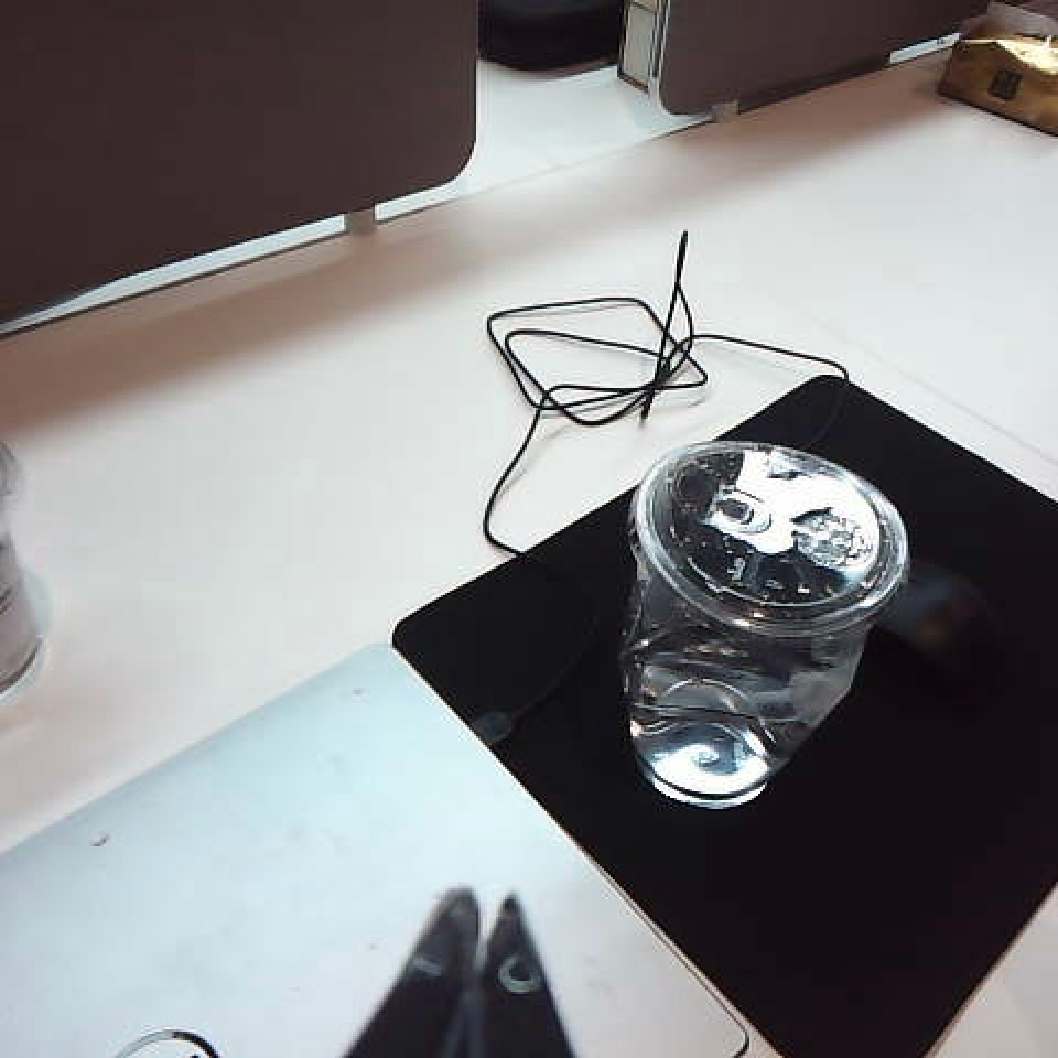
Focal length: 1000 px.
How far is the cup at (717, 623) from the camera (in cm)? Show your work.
Physical span ≈ 8.7 cm
Edge pixels: (626, 618), (866, 633)
Apparent span = √((866 - 626)² + (633 - 618)²) = 240 px
Distance = focal length × physical span / apparent span = 1000 × 8.7 / 240 = 36.2 cm
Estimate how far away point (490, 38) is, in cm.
100.6
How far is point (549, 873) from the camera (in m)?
0.389
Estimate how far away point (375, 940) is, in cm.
36.5
